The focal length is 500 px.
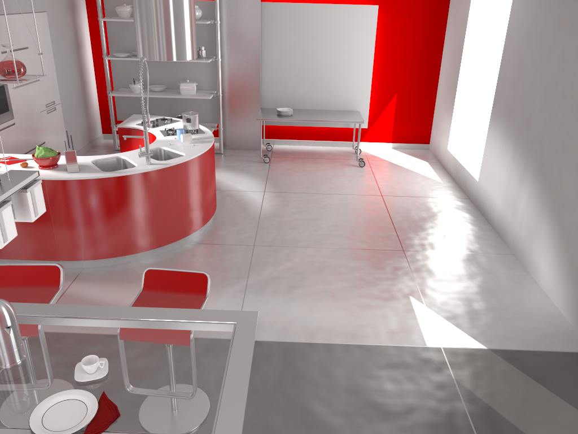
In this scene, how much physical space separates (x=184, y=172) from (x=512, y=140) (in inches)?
131

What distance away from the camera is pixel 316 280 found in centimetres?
445

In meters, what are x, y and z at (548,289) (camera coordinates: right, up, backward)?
(2.24, -0.62, -4.32)

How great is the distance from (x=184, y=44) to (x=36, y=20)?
2361mm

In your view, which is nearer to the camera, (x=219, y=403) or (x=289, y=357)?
(x=219, y=403)

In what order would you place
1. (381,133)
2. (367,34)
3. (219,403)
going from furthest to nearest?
1. (381,133)
2. (367,34)
3. (219,403)

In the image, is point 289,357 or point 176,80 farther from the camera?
point 176,80

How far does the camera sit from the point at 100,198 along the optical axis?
14.1 feet

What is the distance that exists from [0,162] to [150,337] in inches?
128

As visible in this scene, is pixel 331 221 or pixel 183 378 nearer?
pixel 183 378

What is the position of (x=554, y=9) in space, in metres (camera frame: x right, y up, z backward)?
(2.32, 1.81, -4.37)

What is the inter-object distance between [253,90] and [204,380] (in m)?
6.37

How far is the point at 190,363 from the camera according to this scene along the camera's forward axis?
1.94m

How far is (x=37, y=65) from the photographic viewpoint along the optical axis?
6.27 m

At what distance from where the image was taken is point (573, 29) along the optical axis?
406 cm

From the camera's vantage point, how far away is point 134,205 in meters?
4.44

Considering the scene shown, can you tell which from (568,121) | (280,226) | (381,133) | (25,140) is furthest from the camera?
(381,133)

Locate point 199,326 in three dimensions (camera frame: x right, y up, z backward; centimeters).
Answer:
(-39, -47, -216)

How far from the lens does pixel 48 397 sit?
1743 millimetres

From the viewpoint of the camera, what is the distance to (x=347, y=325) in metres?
3.85

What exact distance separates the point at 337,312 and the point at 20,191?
2791 millimetres

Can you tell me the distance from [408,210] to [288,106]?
2894mm

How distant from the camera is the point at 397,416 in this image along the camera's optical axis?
303 cm
